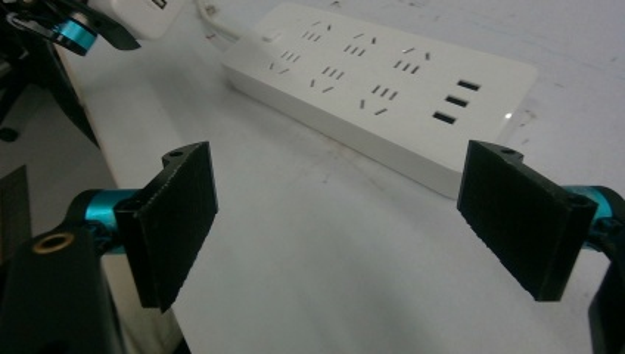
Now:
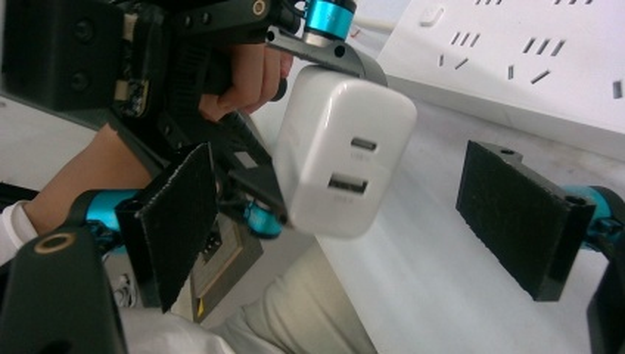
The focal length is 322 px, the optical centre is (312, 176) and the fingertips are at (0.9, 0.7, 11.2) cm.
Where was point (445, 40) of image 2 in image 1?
[277, 53]
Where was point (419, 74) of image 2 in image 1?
[254, 71]
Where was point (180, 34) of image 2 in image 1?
out of view
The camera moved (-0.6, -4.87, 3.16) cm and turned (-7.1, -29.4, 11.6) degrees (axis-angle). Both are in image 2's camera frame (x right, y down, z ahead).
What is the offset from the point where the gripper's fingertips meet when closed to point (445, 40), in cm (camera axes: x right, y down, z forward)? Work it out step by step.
Match in image 1: (277, 53)
Lens distortion: small
With the camera's turn undone = (277, 53) rotated by (7.1, 29.4, -11.6) degrees = (419, -12)
Parallax in y = -12 − 40 = -52 px
Pixels from centre = -12 − 176 = -188 px
Depth = (focal length × move down − pixels from centre × move ahead) ÷ parallax = (322 × (-4.87) − (-188) × 3.16) ÷ (-52) = (-1568.14 − (-594.08)) ÷ (-52) = -974.06 ÷ (-52) = 18.7 cm
Right of the camera = (x − centre x) × depth ÷ focal length = (445 − 312) × 18.7 ÷ 322 = 7.7 cm
Down from the camera = (y − centre y) × depth ÷ focal length = (40 − 176) × 18.7 ÷ 322 = -7.9 cm
From the fingertips = (right, down, depth) − fingertips = (7.7, -7.9, 18.7) − (0.9, 0.7, 11.2) = (6.8, -8.6, 7.5) cm
If I closed now, would that point be between the fingertips? no
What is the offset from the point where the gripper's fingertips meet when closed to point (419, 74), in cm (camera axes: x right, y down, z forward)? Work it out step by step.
Match in image 1: (254, 71)
Lens distortion: small
With the camera's turn undone = (254, 71) rotated by (7.1, 29.4, -11.6) degrees = (398, 18)
Parallax in y = 18 − 74 = -56 px
Pixels from centre = 18 − 176 = -158 px
Depth = (focal length × move down − pixels from centre × move ahead) ÷ parallax = (322 × (-4.87) − (-158) × 3.16) ÷ (-56) = (-1568.14 − (-499.28)) ÷ (-56) = -1068.86 ÷ (-56) = 19.1 cm
Right of the camera = (x − centre x) × depth ÷ focal length = (419 − 312) × 19.1 ÷ 322 = 6.3 cm
Down from the camera = (y − centre y) × depth ÷ focal length = (74 − 176) × 19.1 ÷ 322 = -6.1 cm
From the fingertips = (right, down, depth) − fingertips = (6.3, -6.1, 19.1) − (0.9, 0.7, 11.2) = (5.4, -6.8, 7.9) cm
If I closed now, would that point be between the fingertips? no
